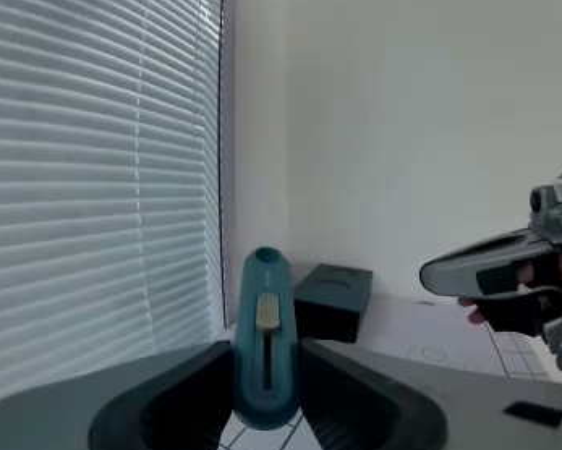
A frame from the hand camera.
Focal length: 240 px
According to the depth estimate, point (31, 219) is 19 centimetres from the camera.
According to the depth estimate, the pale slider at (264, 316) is 11 centimetres from the camera.
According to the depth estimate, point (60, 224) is 22 centimetres from the camera.
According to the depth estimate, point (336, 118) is 62 centimetres from the camera.
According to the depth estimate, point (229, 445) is 22 centimetres from the camera.
